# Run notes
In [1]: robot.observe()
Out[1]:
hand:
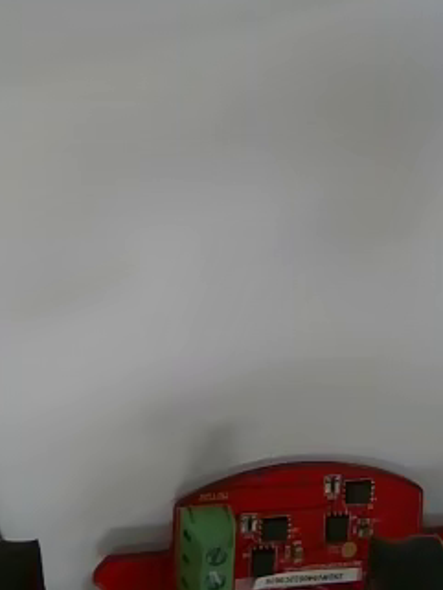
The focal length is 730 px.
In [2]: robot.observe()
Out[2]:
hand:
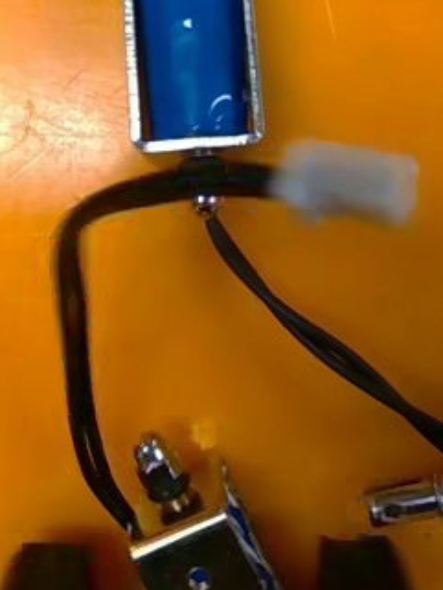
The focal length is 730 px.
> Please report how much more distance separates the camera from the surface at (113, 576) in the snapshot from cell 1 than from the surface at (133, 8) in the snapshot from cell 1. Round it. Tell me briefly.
Roughly 0.03 meters farther from the camera.
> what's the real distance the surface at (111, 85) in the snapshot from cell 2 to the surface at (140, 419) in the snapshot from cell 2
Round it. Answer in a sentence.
It comes to 0.05 meters.
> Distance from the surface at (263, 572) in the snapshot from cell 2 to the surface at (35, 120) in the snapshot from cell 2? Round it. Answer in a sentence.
They're about 0.07 meters apart.
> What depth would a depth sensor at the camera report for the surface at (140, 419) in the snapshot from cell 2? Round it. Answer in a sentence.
It's about 0.11 meters away.
